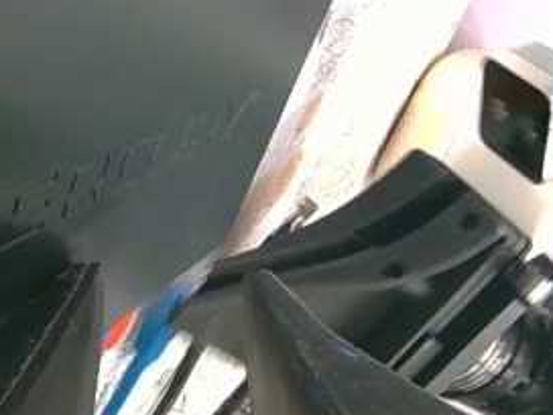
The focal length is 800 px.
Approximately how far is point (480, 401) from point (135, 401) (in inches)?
5.77

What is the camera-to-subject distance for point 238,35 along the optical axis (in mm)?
155

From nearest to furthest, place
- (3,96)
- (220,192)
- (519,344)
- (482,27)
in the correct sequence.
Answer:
1. (3,96)
2. (220,192)
3. (519,344)
4. (482,27)

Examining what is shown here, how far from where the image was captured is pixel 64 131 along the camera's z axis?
0.11m

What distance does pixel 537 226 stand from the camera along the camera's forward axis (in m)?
0.30

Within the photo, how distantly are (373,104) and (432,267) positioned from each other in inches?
8.76

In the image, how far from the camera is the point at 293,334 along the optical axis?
105mm

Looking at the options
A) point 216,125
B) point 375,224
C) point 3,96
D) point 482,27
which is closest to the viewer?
point 3,96

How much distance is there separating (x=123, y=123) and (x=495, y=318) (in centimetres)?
20.5

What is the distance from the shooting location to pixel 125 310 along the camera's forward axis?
0.18 m

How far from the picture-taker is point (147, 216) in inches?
6.44

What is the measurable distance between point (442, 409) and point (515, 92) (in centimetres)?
24.0

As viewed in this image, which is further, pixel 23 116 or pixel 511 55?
pixel 511 55

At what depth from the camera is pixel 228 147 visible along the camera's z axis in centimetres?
18.7

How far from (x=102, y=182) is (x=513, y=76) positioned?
0.21 m

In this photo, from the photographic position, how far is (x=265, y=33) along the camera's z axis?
167mm

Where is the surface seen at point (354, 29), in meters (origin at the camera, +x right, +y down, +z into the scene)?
(0.033, -0.077, 0.350)

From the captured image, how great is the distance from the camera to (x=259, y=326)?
119 millimetres

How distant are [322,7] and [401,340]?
0.482 ft

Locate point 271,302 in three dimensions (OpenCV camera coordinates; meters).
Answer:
(-0.001, 0.014, 0.119)

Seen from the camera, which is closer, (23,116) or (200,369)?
(23,116)

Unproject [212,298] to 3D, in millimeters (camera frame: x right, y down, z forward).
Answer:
(-23, 31, 277)

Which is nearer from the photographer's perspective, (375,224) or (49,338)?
(49,338)
